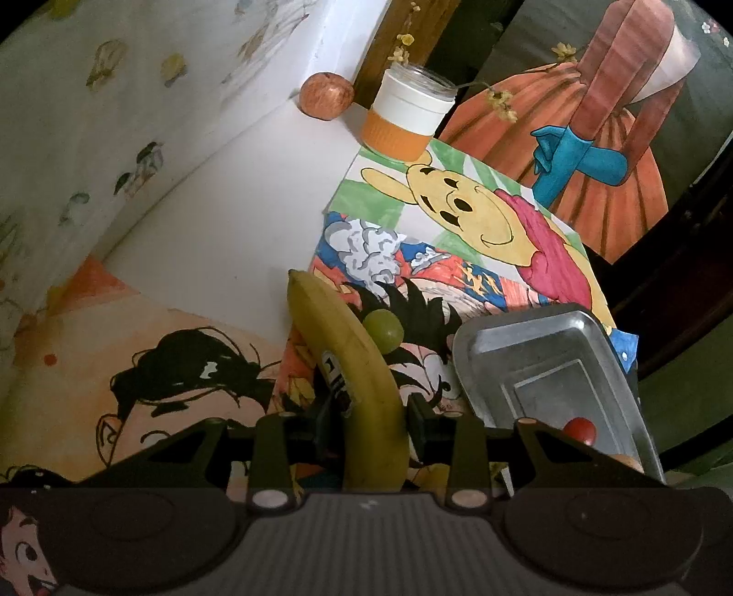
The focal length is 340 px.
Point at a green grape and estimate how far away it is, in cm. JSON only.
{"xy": [384, 330], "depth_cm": 19.3}
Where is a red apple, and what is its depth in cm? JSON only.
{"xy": [326, 95], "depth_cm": 32.6}
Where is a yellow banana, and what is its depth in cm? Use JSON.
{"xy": [348, 376], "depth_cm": 14.0}
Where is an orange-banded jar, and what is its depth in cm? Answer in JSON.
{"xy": [406, 115], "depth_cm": 31.0}
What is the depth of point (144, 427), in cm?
12.7
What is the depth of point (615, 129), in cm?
49.2
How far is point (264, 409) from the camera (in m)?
0.158
